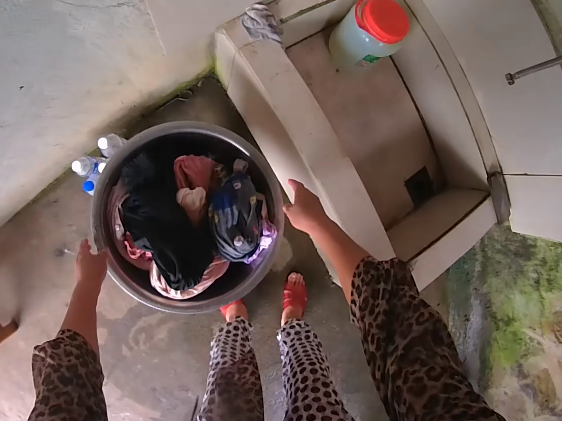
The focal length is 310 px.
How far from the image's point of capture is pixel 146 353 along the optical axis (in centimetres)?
106.2

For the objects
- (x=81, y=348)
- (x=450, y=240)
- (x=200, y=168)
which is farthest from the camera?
(x=450, y=240)

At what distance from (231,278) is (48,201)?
78.7cm

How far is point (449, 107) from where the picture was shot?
0.89m

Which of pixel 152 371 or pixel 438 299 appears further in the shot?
pixel 438 299

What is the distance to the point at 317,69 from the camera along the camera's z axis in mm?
972

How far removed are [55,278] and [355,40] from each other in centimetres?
136.3

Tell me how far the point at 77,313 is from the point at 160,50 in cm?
60.7

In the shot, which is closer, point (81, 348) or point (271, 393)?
point (81, 348)

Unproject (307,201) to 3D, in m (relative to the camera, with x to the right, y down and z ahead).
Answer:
(0.050, -0.017, 0.590)

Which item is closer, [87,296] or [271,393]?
[87,296]

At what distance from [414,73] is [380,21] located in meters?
0.29

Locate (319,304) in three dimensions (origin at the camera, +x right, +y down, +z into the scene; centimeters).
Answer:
(16.8, 37.9, 123.8)

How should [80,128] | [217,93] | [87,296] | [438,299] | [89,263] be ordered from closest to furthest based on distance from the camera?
[87,296] → [89,263] → [80,128] → [217,93] → [438,299]

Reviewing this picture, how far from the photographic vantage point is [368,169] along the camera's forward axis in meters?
1.05

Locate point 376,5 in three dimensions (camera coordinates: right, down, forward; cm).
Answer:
(28.8, -54.0, 69.1)

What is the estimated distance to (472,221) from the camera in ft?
2.92

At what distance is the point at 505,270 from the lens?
3.652ft

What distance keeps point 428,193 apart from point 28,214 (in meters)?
1.55

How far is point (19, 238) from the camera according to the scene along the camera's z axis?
36.67 inches

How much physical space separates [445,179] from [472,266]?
58.3 centimetres

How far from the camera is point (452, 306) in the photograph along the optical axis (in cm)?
145.5

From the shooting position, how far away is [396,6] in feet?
2.28
